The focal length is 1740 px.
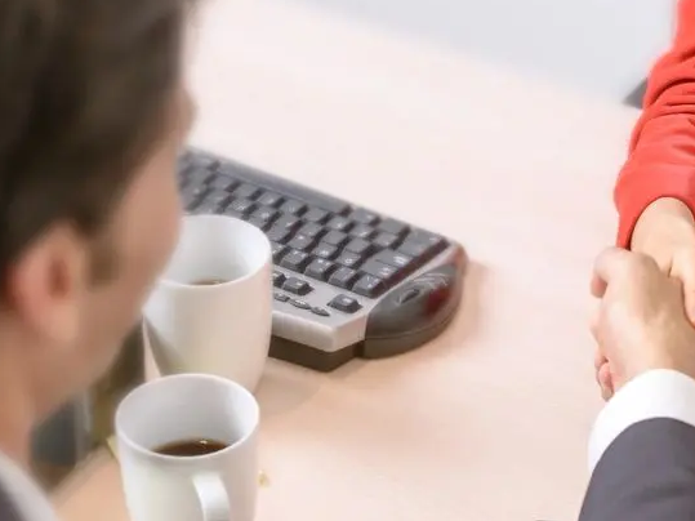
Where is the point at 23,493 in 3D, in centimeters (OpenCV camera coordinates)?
(-12, 8, 65)

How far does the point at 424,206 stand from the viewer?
3.97ft

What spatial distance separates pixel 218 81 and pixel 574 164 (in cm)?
29

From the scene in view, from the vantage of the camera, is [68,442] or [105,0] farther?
[68,442]

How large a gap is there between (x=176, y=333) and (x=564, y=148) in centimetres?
39

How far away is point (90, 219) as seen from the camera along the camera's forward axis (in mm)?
607

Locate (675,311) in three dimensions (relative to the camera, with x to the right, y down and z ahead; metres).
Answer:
(0.19, 0.03, 0.99)

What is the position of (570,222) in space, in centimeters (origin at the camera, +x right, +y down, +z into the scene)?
(15, -3, 119)

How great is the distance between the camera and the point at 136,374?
3.39 ft

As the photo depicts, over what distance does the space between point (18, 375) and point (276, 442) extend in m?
0.37

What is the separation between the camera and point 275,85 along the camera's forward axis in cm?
135

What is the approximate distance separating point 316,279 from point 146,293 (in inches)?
15.4

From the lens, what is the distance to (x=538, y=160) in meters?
1.26

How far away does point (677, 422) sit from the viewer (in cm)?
86

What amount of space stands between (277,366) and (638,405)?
0.27 metres

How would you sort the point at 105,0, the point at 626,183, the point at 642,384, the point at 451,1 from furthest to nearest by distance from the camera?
the point at 451,1, the point at 626,183, the point at 642,384, the point at 105,0

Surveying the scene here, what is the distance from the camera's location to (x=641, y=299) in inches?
39.3

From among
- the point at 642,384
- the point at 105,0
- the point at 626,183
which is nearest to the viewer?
the point at 105,0

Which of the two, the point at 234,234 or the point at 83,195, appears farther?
the point at 234,234

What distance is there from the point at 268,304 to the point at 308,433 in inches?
3.1

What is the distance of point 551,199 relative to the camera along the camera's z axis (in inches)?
48.0

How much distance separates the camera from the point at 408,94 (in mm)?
1333
